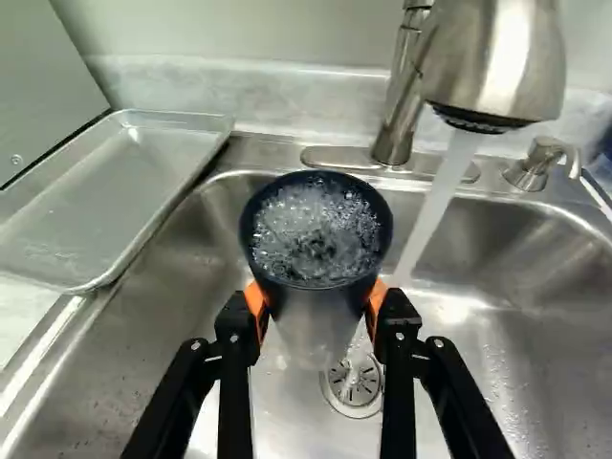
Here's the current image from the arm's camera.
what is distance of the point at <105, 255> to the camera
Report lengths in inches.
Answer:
9.3 inches
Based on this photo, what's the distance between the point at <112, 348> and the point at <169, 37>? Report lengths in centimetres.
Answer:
44.6 centimetres
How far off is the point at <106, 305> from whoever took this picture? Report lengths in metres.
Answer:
0.213 metres
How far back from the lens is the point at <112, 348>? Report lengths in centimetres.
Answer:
22.2 centimetres
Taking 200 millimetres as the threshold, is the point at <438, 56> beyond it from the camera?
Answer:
no
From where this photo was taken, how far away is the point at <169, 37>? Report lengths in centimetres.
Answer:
35.2 centimetres
